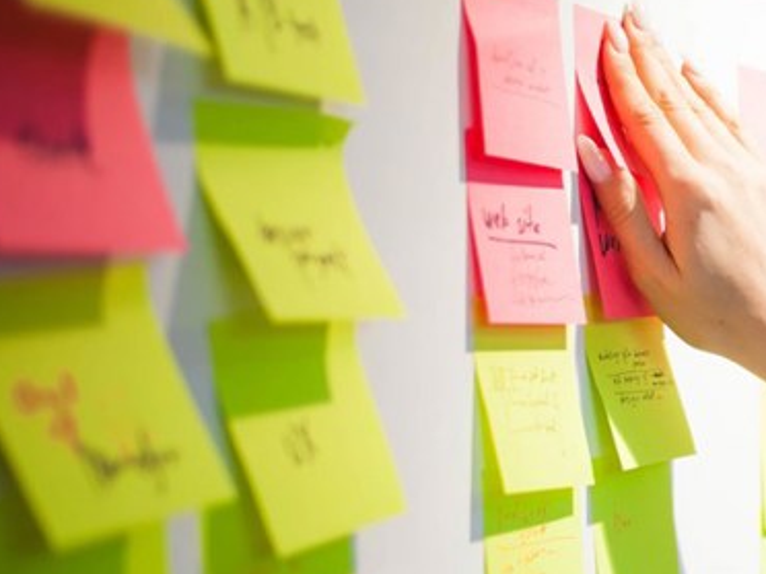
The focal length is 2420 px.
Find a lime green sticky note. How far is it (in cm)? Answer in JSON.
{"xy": [85, 402], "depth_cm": 69.2}
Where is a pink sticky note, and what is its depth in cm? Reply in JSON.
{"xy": [517, 70], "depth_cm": 86.3}
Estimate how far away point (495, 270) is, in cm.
84.8
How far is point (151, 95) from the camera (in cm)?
72.3
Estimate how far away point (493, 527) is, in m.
0.85
